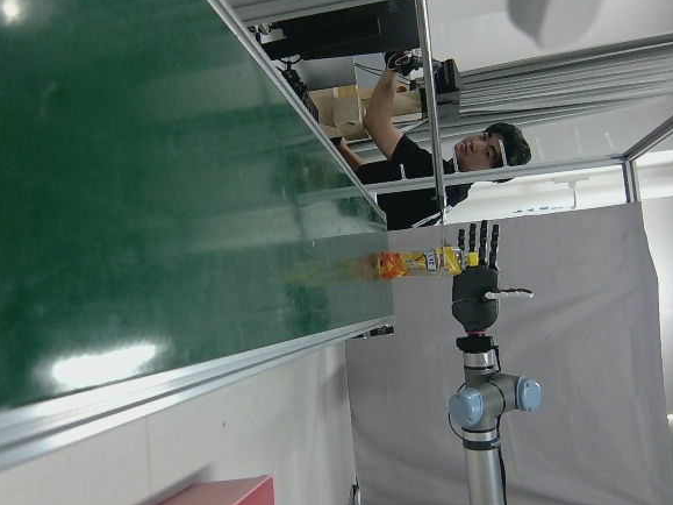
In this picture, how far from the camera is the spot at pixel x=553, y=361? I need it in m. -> 1.635 m
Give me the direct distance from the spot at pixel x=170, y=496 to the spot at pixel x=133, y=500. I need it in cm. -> 7.7 cm
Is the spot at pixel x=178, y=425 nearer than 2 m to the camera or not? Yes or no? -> Yes
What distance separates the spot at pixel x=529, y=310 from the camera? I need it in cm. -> 167.4 cm
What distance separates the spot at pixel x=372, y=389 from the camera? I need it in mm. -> 1736 mm
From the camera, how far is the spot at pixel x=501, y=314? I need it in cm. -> 169.1 cm
